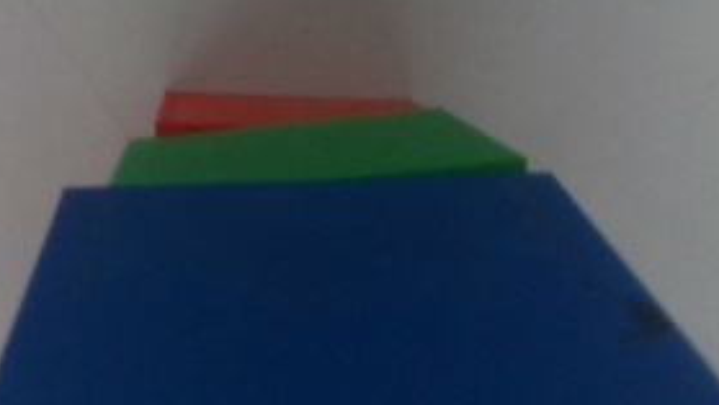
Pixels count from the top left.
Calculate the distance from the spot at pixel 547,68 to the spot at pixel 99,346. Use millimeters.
149 mm
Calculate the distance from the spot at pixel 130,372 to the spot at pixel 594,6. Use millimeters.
157 mm
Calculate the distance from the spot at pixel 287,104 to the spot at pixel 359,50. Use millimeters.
18 mm
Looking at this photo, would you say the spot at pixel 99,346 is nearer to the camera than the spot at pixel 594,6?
Yes
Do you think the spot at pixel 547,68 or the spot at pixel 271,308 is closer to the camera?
The spot at pixel 271,308
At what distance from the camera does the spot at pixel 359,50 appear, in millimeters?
226 mm
